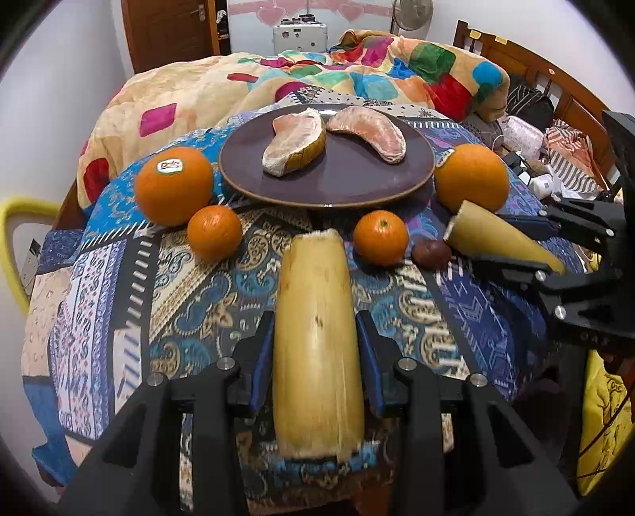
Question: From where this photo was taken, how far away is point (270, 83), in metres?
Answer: Maybe 0.375 m.

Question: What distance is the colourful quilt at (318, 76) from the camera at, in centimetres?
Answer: Roughly 48.6 cm.

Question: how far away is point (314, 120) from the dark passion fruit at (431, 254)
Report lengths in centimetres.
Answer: approx 16.0 cm

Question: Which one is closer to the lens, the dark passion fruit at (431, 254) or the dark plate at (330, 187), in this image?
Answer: It looks like the dark passion fruit is nearer.

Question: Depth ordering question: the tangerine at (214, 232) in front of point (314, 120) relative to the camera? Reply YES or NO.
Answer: YES

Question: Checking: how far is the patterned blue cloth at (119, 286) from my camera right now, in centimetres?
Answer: I'd say 13.6 cm.

